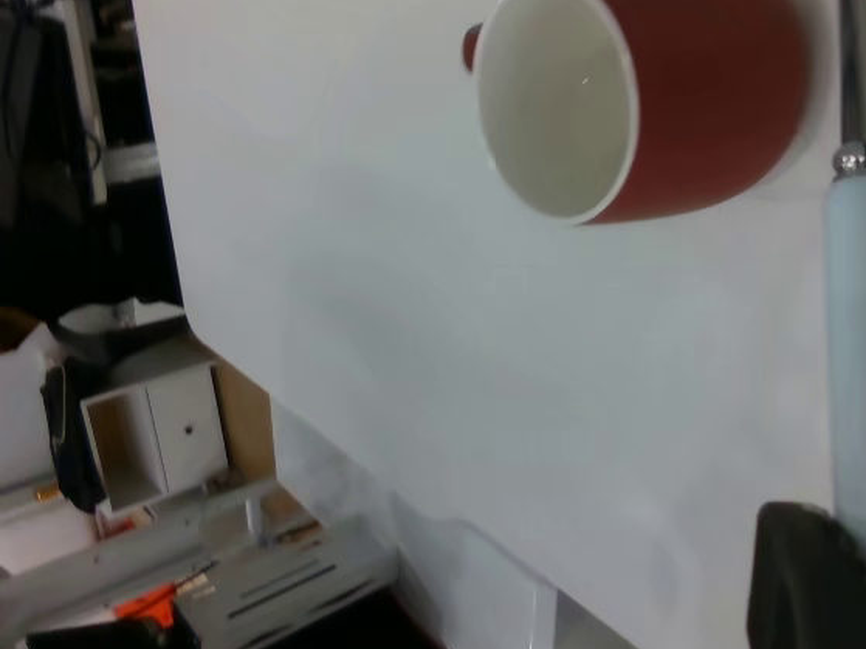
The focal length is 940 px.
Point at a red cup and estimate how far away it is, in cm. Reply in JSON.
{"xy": [642, 70], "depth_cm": 27.1}
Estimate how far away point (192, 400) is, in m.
3.191
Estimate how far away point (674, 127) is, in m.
0.282
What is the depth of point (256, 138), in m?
0.671
